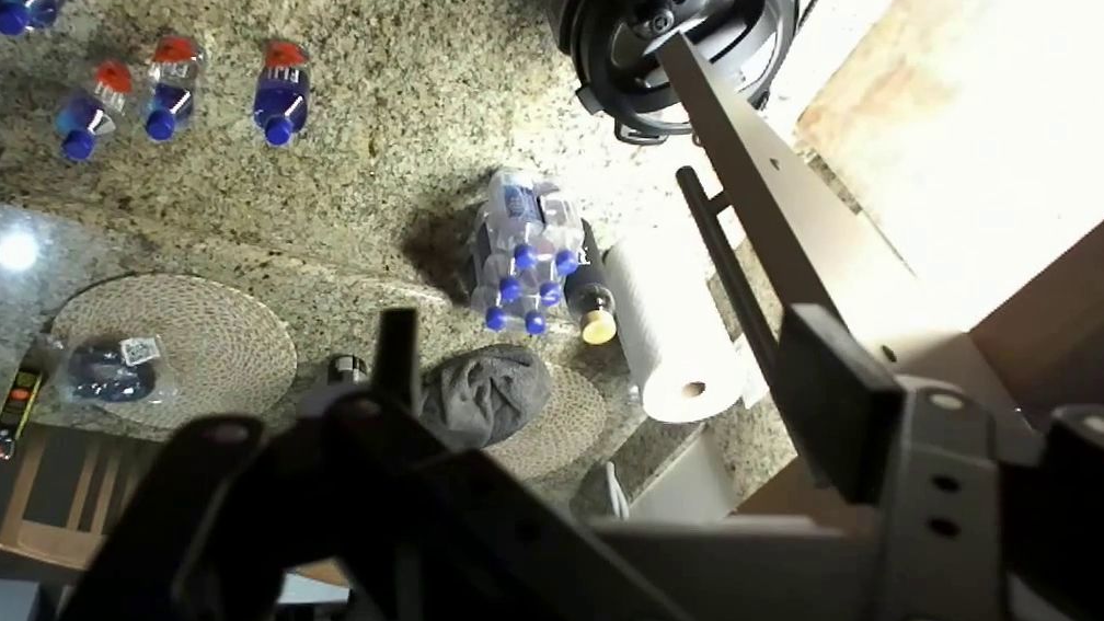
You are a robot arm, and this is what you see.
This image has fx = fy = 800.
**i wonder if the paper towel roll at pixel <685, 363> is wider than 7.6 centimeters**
yes

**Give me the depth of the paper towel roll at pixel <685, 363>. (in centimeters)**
116.5 centimeters

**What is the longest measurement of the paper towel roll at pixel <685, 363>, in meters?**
0.318 meters

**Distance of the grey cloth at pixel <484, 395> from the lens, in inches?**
52.5 inches

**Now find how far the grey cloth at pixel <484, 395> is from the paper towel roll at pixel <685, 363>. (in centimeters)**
33.9 centimeters

